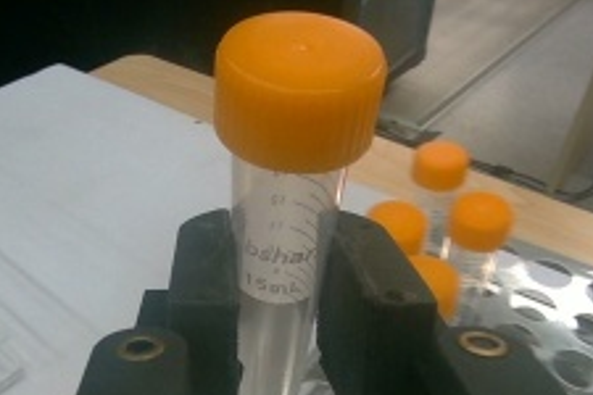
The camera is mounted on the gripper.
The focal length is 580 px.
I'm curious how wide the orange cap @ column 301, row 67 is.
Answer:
1.8 cm.
